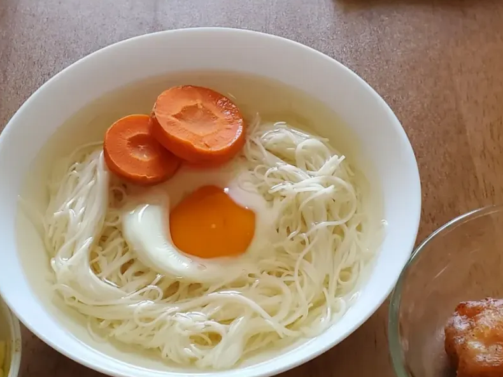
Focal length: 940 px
<question>open gripper how much for the carrot slice near (198, 125)?
1. 3 cm
2. 5 cm</question>
<answer>2</answer>
<question>What's the camera's distance to the bowl rim near (213, 374)?
1. 64 cm
2. 39 cm</question>
<answer>2</answer>
<question>From the camera, how far is the carrot slice near (198, 125)?
1. 14 cm
2. 25 cm
3. 44 cm
4. 78 cm</question>
<answer>3</answer>
